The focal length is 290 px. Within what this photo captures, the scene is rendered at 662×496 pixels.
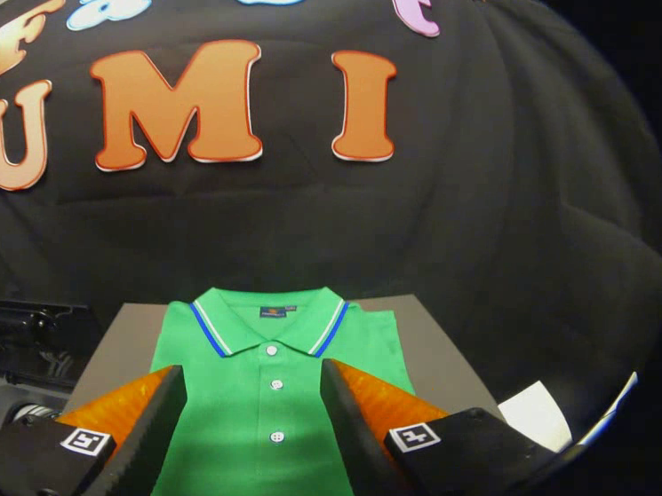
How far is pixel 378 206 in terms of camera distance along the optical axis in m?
0.749

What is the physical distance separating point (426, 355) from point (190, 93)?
2.189 feet

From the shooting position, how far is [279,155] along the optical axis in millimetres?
608

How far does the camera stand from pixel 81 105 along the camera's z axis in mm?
367

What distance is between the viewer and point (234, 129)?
54.0 cm

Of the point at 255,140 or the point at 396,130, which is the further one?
the point at 396,130

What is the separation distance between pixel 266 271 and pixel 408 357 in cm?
52.3

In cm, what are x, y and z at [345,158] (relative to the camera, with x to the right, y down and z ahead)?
(4.3, -24.5, 66.1)

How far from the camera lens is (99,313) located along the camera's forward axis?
63.6 centimetres

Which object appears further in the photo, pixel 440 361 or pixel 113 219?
pixel 113 219

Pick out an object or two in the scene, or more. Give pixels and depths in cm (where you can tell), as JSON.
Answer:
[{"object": "white sheet", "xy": [536, 414]}, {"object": "folded green shirt", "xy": [260, 445]}, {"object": "grey table", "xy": [434, 357], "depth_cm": 28.8}, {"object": "black cloth wall", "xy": [478, 215], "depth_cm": 87.4}]

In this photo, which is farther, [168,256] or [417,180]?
[417,180]

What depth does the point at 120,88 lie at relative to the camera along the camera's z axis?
391 millimetres

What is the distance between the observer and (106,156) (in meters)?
0.453

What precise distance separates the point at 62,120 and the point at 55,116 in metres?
0.028

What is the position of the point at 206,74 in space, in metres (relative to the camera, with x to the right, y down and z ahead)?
(-0.232, -0.431, 0.456)

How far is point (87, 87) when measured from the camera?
0.352 meters

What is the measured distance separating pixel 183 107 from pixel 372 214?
54.9 cm
